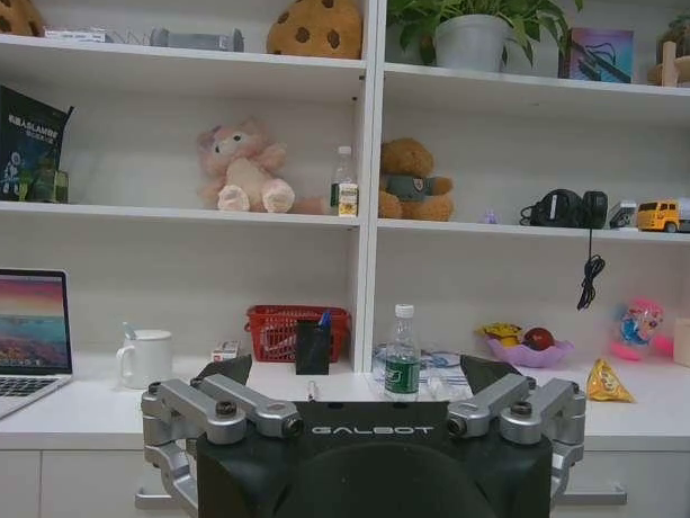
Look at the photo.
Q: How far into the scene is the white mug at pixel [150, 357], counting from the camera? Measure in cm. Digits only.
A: 79.5
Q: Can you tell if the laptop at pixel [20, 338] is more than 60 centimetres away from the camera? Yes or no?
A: Yes.
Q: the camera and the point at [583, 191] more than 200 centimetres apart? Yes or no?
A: No.
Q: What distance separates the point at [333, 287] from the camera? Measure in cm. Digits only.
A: 121.2
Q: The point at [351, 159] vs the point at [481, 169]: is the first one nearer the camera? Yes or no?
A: Yes.
